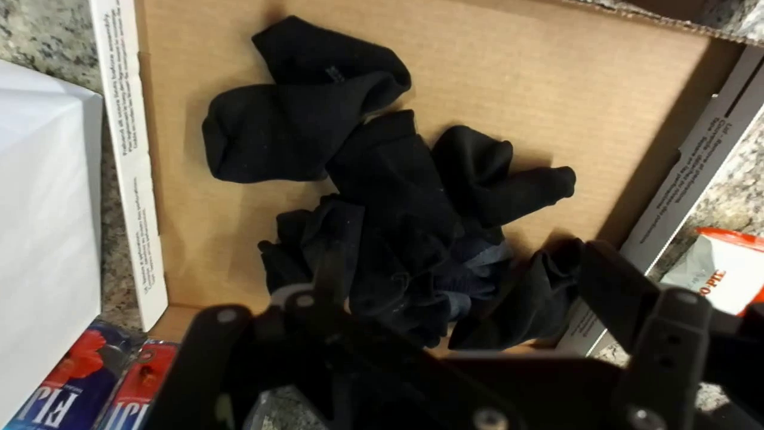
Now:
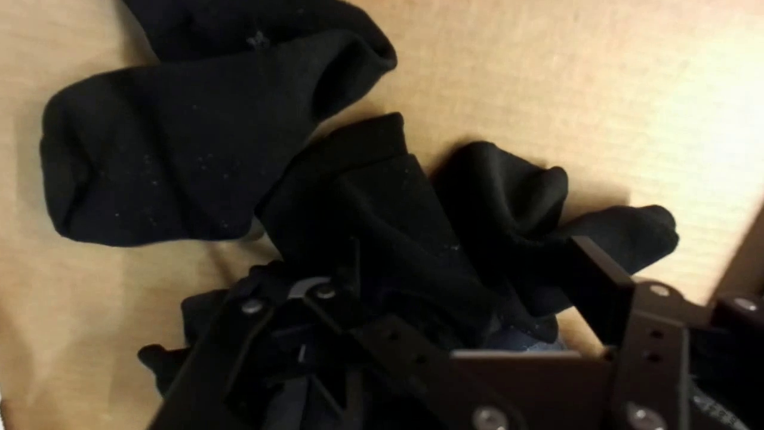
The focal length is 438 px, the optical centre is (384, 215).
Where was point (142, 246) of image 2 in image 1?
[254, 183]
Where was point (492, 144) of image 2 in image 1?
[467, 127]
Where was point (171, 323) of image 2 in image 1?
[268, 229]
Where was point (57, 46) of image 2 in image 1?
[212, 68]
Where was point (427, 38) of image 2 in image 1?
[429, 65]
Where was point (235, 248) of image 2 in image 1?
[310, 185]
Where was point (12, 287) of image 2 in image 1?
[176, 205]
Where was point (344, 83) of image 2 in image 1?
[380, 96]
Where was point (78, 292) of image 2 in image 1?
[214, 209]
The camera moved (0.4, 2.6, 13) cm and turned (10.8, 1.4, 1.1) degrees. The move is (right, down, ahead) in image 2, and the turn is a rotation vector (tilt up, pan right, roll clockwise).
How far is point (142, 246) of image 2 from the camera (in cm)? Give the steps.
Match in image 1: (254, 183)
Lens distortion: small
Without the rotation = (254, 183) rotated by (-10.8, -1.4, -1.1) degrees = (242, 269)
Shift in x = 242 - 142 = 100 px
Pixels from centre = 242 - 384 = -142 px
Depth = (focal length × move right - pixels from centre × move ahead) / shift = (438 × 0.4 - (-142) × 13) / 100 = (175.2 - (-1846)) / 100 = 2021.2 / 100 = 20.2 cm
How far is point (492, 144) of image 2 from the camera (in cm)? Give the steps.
Match in image 1: (467, 127)
Lens distortion: small
Without the rotation = (467, 127) rotated by (-10.8, -1.4, -1.1) degrees = (454, 209)
Shift in y = 209 - 144 = 65 px
Pixels from centre = 209 - 215 = -6 px
Depth = (focal length × move down - pixels from centre × move ahead) / shift = (438 × 2.6 - (-6) × 13) / 65 = (1138.8 - (-78)) / 65 = 1216.8 / 65 = 18.7 cm
